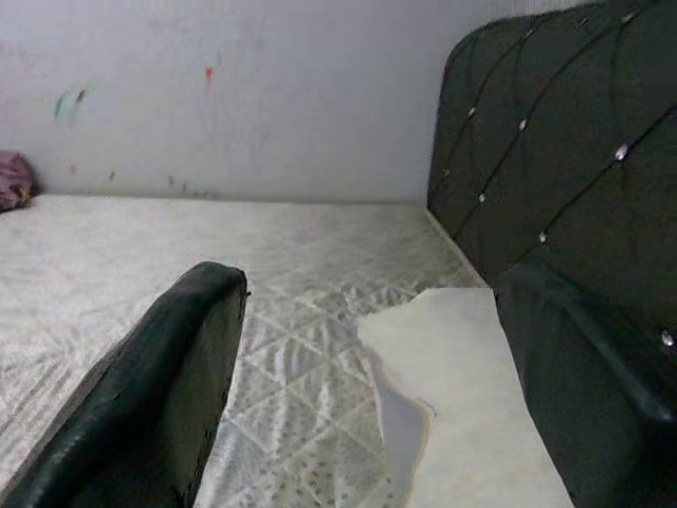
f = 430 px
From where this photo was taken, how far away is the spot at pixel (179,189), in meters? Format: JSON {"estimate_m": 1.368}
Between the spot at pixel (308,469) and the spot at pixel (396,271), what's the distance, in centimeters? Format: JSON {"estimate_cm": 53.6}
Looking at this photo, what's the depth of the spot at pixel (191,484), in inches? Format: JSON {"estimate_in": 2.9}
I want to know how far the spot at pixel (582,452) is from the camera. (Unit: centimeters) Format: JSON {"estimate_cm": 7.2}
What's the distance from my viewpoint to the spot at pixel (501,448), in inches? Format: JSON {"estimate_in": 14.5}
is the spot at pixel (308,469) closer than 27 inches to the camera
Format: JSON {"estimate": true}
